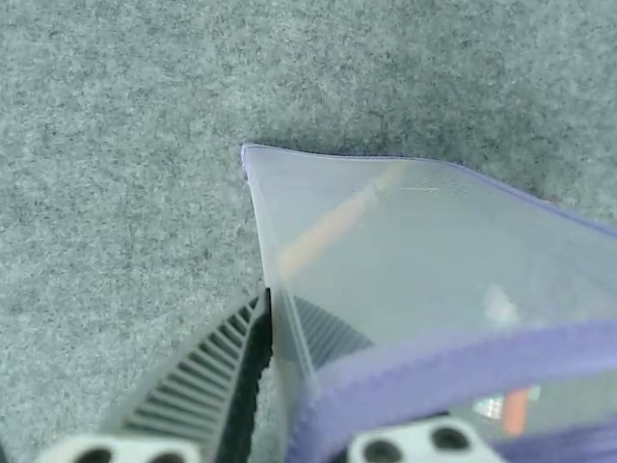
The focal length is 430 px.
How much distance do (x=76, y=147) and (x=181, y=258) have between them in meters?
0.090

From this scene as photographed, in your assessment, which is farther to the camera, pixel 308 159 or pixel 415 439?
pixel 308 159

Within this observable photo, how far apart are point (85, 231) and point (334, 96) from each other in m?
0.172

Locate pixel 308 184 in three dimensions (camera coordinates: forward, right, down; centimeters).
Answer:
(23.6, 0.1, -2.6)

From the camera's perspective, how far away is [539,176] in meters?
0.284

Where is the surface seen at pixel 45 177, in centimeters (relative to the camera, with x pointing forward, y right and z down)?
(25.9, -15.5, -3.3)

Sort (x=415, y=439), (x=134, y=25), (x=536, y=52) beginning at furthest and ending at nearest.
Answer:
(x=536, y=52)
(x=134, y=25)
(x=415, y=439)

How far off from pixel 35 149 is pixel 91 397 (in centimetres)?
15.2

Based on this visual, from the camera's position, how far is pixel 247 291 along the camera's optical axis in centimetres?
27.0

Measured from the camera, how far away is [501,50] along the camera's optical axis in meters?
0.279

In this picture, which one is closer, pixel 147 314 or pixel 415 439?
pixel 415 439

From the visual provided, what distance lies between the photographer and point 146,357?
0.875ft

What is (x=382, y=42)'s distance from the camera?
273mm

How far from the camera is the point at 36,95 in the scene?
0.258 meters

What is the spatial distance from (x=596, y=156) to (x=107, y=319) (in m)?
0.328

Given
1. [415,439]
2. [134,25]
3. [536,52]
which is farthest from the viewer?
[536,52]

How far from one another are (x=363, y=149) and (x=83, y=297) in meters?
0.194

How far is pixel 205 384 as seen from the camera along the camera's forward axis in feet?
0.292

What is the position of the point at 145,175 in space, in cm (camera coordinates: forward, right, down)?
(26.3, -9.7, -3.4)

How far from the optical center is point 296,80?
269 millimetres

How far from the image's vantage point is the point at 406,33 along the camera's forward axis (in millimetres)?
274

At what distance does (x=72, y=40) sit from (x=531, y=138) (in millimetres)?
290

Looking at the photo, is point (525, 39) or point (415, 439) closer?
point (415, 439)
